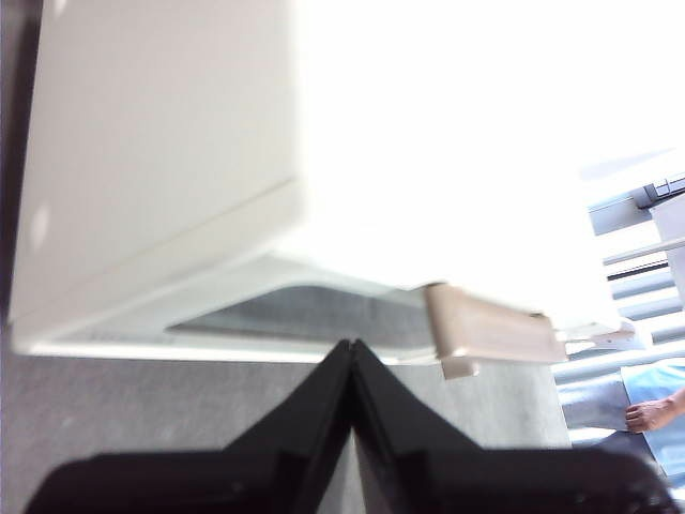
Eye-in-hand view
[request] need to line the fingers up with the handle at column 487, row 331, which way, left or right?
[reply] Right
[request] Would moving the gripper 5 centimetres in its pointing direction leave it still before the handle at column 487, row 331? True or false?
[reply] True
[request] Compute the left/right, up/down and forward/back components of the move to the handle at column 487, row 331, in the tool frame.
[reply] 5.3 centimetres right, then 2.4 centimetres down, then 6.5 centimetres forward
